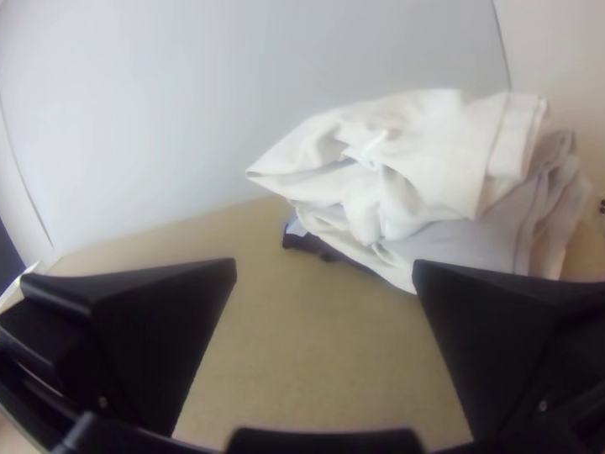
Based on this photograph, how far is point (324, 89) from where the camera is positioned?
0.617 meters

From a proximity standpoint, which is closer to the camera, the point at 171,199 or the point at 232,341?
the point at 232,341

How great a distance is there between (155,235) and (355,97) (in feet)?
1.849

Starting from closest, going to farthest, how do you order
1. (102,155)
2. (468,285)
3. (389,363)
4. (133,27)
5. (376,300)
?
1. (468,285)
2. (389,363)
3. (376,300)
4. (133,27)
5. (102,155)

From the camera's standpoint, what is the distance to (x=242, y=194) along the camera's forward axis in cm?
75.9

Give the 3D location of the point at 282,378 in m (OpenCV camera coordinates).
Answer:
(-0.018, 0.123, 0.211)

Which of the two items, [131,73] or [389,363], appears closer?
[389,363]

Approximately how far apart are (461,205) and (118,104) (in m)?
0.857

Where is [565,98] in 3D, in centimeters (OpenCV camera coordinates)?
(80.8, -37.0, 54.2)

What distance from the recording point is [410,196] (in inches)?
6.94

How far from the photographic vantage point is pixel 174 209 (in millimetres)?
796

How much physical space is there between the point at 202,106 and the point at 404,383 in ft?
2.301

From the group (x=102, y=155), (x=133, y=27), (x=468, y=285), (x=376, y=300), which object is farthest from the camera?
(x=102, y=155)

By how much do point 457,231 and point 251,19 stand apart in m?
0.650

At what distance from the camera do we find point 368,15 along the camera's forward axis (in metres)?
0.522

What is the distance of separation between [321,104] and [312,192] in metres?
0.446

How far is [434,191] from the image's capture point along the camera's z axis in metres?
0.160

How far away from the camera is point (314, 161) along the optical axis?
0.250m

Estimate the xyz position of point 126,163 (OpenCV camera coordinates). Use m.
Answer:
(-0.530, -0.171, 0.732)

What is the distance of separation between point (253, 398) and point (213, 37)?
2.325 feet

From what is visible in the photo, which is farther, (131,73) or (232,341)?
(131,73)

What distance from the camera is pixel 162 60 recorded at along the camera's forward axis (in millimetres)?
586

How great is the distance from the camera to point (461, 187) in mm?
146
